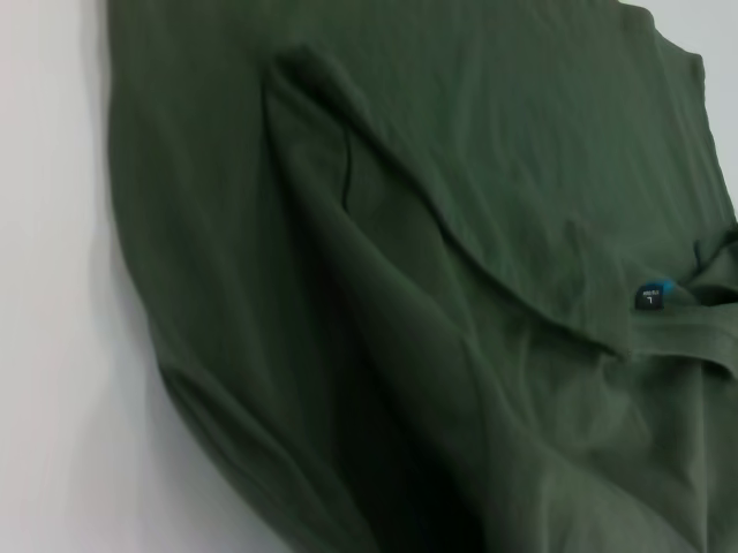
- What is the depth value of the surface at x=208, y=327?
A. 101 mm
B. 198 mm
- B
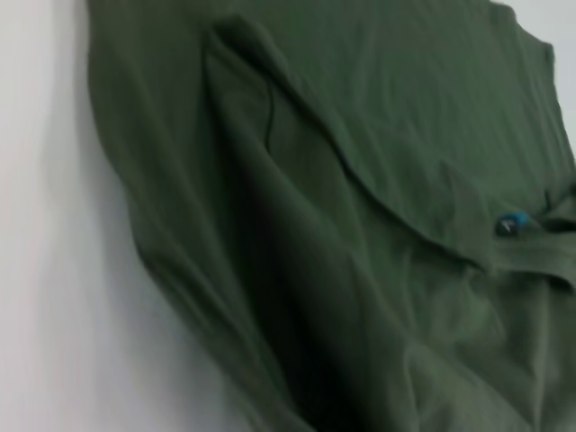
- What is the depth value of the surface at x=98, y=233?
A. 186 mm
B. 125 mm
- A
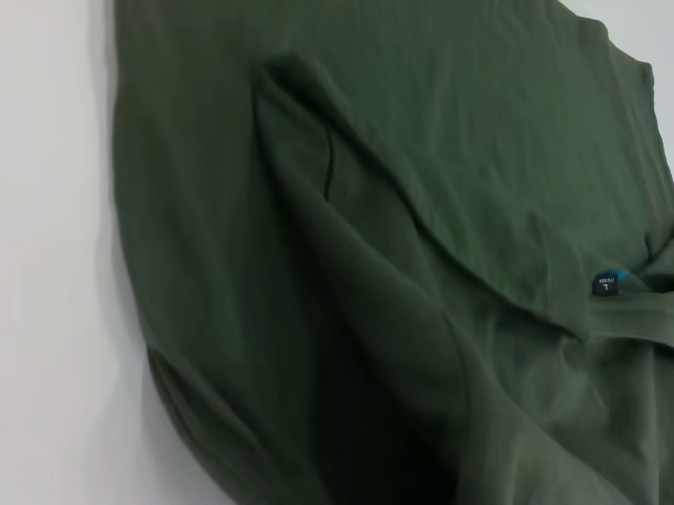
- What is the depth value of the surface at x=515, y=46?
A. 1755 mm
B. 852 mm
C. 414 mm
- C
